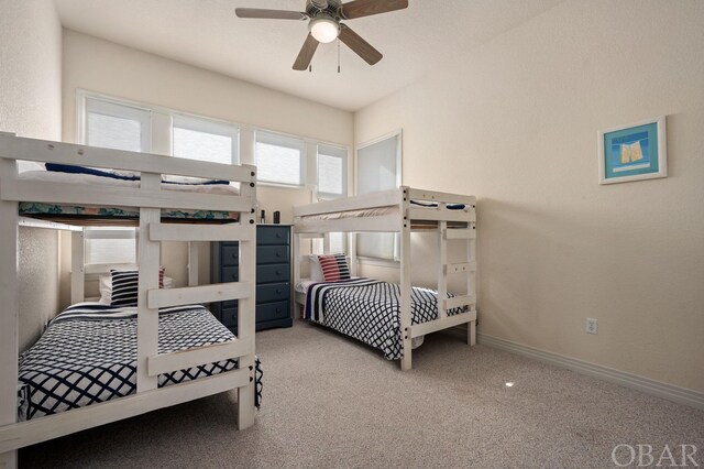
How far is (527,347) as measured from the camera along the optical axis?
8.66 ft

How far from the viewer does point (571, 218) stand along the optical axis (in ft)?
7.90

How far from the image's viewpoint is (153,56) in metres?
3.25

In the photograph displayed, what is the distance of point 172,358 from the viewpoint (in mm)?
1382

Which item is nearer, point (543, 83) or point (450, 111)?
point (543, 83)

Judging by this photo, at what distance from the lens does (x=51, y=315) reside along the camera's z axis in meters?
2.44

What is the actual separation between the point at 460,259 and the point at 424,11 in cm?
218

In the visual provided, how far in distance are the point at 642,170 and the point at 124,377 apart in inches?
122

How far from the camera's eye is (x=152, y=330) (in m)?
1.35

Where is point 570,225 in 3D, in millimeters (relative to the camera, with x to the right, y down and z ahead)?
(1638, -70, 2412)

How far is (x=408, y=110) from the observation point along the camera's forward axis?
151 inches

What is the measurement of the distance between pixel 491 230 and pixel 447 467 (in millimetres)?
2069

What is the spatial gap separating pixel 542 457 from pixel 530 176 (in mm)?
2029

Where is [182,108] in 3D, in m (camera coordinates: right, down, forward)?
(-1.80, -1.33, 3.40)

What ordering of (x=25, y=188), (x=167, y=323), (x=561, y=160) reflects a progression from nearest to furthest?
1. (x=25, y=188)
2. (x=167, y=323)
3. (x=561, y=160)

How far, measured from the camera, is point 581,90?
2.36 meters

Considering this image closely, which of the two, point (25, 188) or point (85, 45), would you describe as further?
point (85, 45)

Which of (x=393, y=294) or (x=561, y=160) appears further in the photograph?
(x=393, y=294)

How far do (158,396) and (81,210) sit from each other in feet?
2.75

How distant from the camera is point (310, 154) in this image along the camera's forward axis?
14.1 ft

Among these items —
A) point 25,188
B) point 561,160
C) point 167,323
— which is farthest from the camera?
point 561,160

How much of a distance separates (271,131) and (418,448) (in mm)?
3601

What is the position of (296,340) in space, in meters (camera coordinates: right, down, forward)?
(-0.52, 0.99, 3.01)
